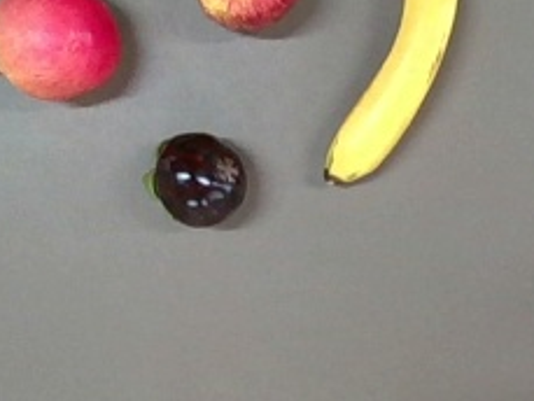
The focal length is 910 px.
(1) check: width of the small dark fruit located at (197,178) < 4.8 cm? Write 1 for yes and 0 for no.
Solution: 0
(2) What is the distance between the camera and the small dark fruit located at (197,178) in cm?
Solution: Its depth is about 57.0 cm.
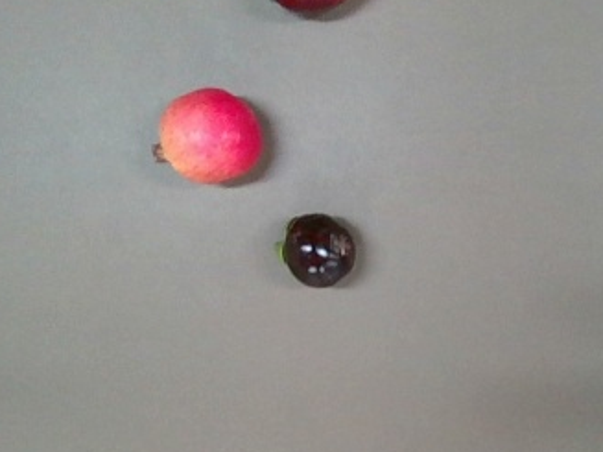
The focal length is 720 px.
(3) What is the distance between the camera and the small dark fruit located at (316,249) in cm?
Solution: Its depth is about 57.2 cm.
